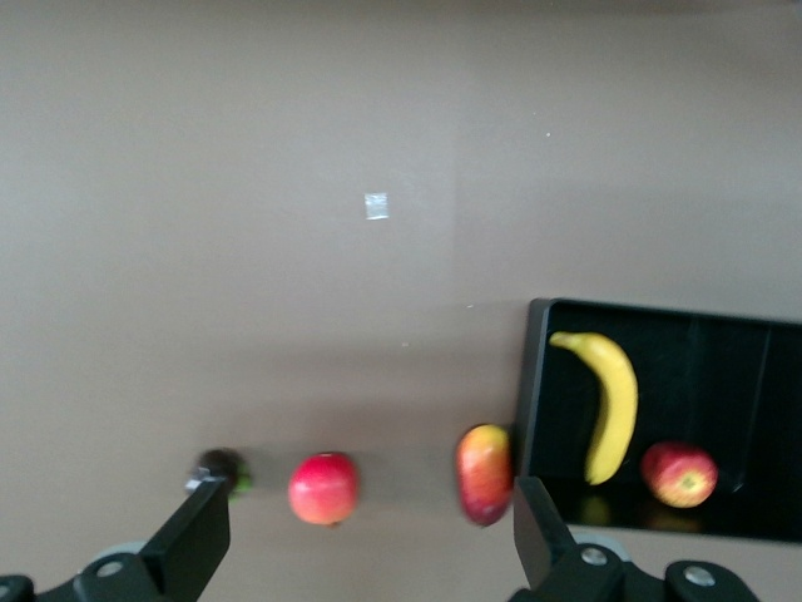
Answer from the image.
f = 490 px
**Shifting the gripper to the camera's right: is that moving closer to the oval fruit at (484, 474)? Return JSON.**
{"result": "yes"}

**What sign is the box at (531, 375)'s horizontal offset from centre if rightward counts as positive, negative or positive? Return JSON.**
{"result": "positive"}

